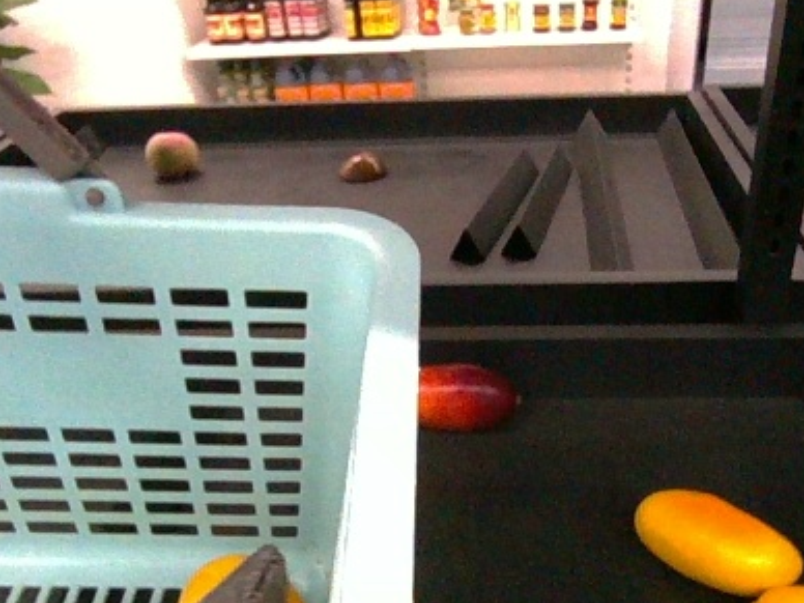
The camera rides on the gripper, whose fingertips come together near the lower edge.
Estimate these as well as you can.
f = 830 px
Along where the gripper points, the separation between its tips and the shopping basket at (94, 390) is 23.5 cm.
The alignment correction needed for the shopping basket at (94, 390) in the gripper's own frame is 18.3 cm to the left and 10.8 cm down.
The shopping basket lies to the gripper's left.
